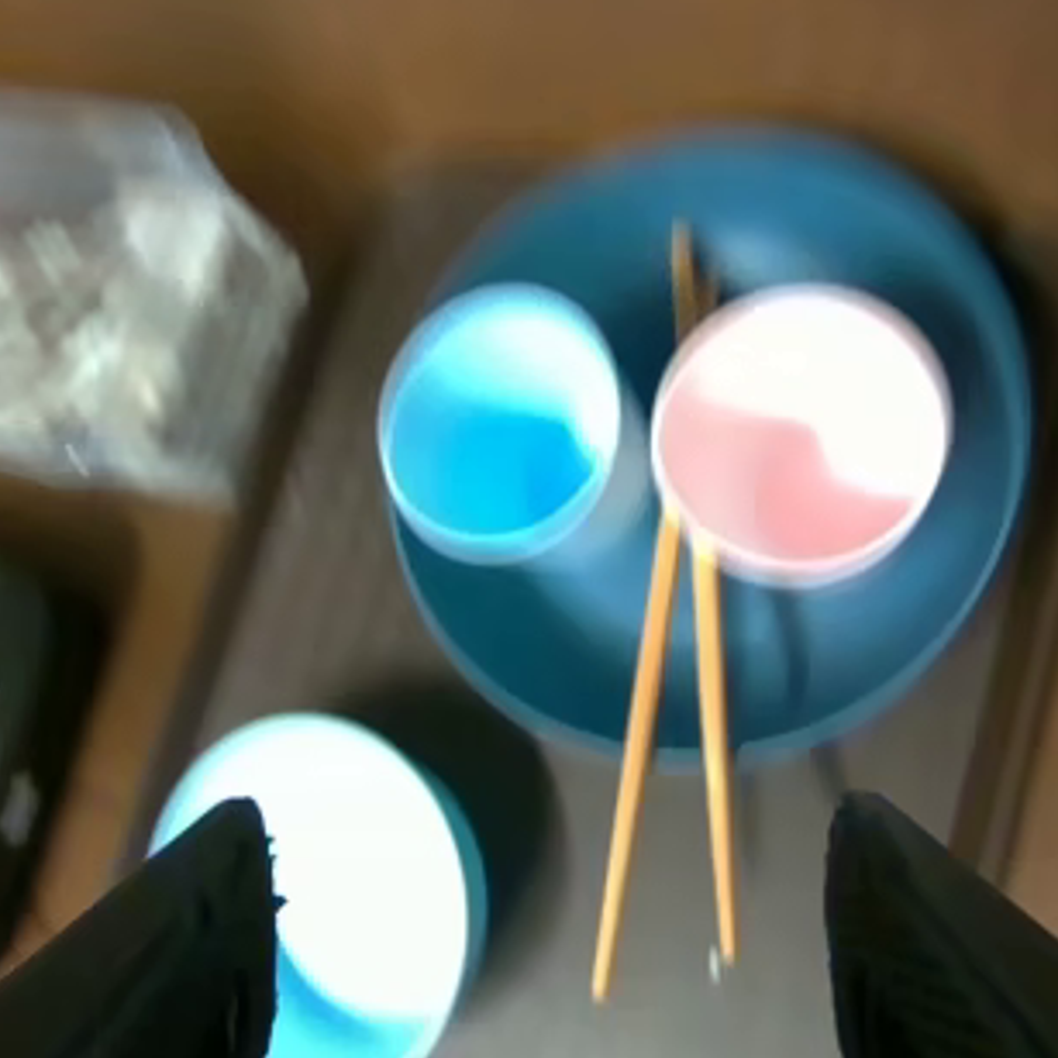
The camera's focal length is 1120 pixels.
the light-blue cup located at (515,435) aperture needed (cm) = 7.8
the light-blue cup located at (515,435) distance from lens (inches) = 13.6
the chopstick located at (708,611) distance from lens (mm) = 341
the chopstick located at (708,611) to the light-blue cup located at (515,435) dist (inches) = 3.1
